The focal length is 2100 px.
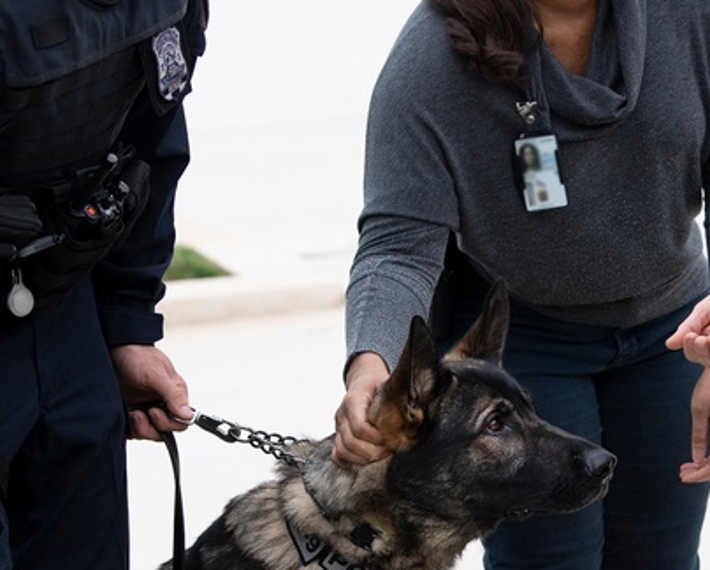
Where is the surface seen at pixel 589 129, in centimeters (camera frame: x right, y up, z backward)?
(40, 26, -356)

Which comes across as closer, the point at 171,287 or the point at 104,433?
the point at 104,433

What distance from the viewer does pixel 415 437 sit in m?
3.41

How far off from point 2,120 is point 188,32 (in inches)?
19.4

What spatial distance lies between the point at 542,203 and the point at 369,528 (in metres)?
0.62

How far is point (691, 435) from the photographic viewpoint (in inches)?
144

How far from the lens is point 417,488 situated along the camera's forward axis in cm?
346

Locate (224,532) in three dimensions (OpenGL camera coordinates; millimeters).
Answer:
(-232, -437, -3739)

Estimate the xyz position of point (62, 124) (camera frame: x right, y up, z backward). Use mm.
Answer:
(-430, 236, -3172)

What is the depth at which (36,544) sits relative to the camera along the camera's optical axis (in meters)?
3.41

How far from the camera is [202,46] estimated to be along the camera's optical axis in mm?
3582

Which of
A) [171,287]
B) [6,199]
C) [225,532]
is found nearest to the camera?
[6,199]

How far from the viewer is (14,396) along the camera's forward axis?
3275 mm

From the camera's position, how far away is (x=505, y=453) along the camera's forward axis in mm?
3396

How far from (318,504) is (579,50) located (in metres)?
0.89

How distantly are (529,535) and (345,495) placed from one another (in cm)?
33

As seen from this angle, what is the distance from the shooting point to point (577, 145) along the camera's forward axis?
3.57 metres

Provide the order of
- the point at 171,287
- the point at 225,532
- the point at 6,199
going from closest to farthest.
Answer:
the point at 6,199
the point at 225,532
the point at 171,287

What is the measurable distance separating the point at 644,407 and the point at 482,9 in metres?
0.77

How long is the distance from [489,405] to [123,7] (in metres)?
0.85

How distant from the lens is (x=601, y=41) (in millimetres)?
3606

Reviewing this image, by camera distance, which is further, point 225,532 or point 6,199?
point 225,532
